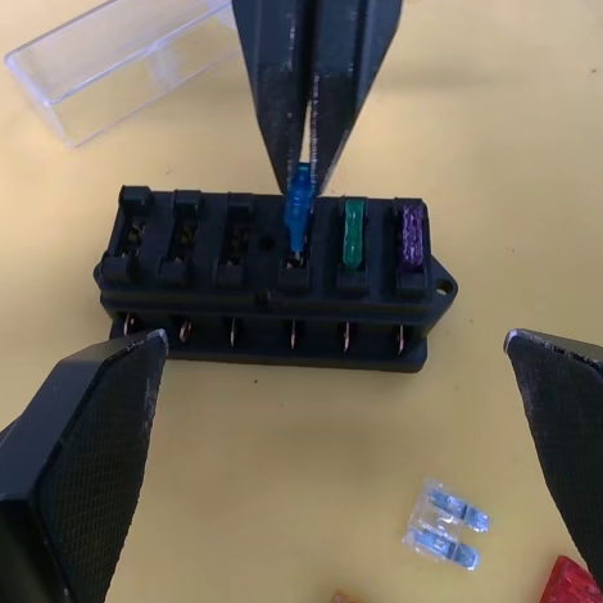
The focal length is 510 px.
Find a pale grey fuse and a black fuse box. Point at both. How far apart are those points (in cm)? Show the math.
Pale grey fuse: pixel (444, 525), depth: about 12.5 cm
Black fuse box: pixel (263, 290), depth: about 13.0 cm
Gap in the image plane: about 7.4 cm
Depth gap = 13.0 - 12.5 = 0.5 cm
Distance = sqrt(gap in the image plane^2 + depth gap^2) = sqrt(7.4^2 + 0.5^2) = 7.4 cm
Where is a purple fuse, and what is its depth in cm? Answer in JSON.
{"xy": [411, 236], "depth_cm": 13.1}
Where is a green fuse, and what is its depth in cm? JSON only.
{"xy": [352, 234], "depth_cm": 13.1}
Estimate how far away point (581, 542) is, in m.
0.077
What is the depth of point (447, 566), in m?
0.121
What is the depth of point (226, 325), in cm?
14.6
